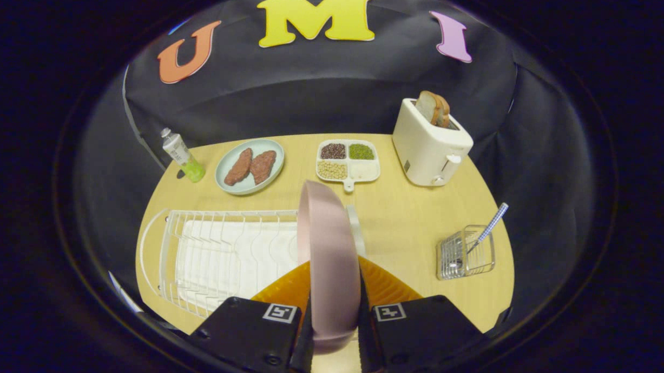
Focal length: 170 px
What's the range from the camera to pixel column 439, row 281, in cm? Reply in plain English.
Relative to the camera, pixel column 439, row 281 sits at a depth of 24.9 cm.

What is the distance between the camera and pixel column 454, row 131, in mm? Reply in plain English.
Pixel column 454, row 131 lies at roughly 294 mm from the camera.

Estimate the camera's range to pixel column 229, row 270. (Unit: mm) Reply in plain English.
The estimated depth of pixel column 229, row 270 from the camera is 270 mm.

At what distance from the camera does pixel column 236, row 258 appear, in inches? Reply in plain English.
Pixel column 236, row 258 is at a depth of 11.4 in.

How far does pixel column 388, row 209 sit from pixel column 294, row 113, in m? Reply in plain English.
The Euclidean distance from pixel column 294, row 113 to pixel column 388, row 209 measures 0.480 m.

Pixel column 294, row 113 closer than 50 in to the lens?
Yes

